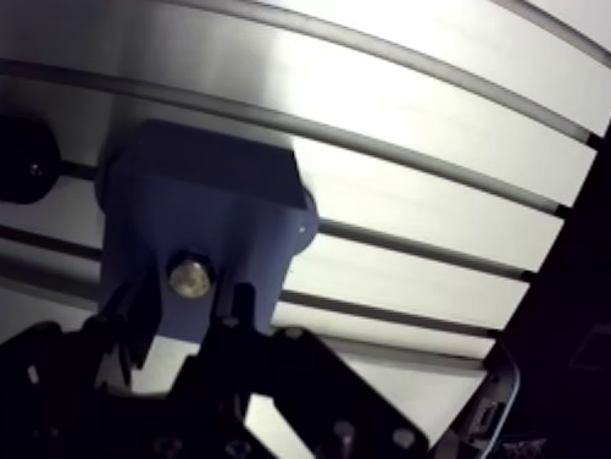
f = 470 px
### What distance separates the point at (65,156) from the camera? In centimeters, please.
The point at (65,156) has a depth from the camera of 22.3 cm.

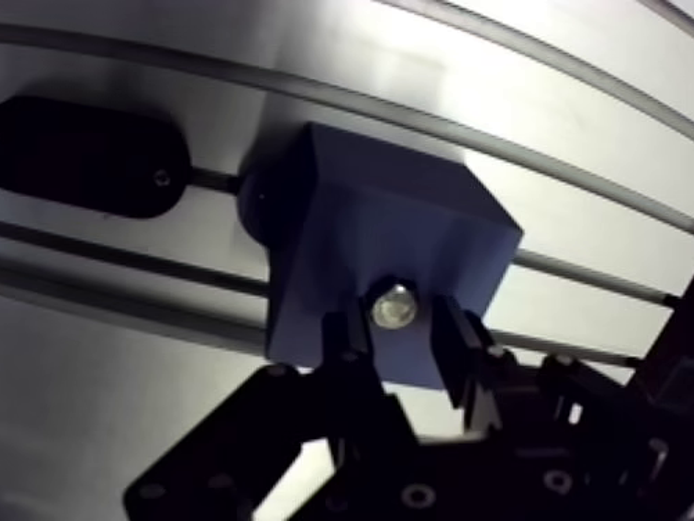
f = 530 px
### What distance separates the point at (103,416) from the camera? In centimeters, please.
The point at (103,416) has a depth from the camera of 28.0 cm.

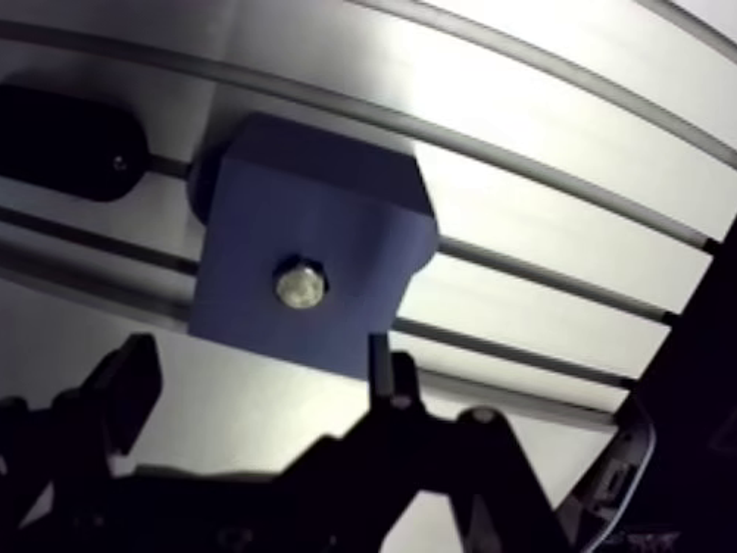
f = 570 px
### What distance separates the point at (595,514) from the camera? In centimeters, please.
The point at (595,514) has a depth from the camera of 34.5 cm.

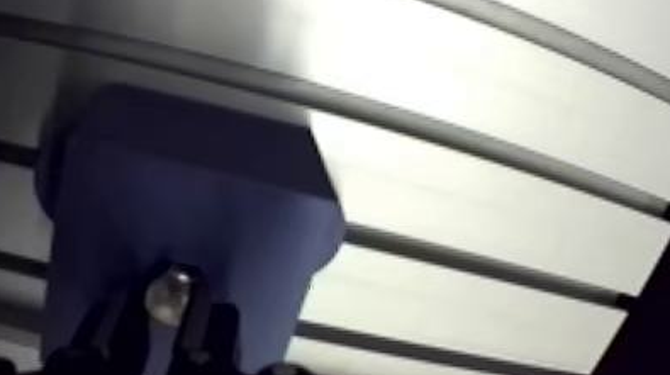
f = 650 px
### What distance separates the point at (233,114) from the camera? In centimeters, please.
The point at (233,114) has a depth from the camera of 22.9 cm.

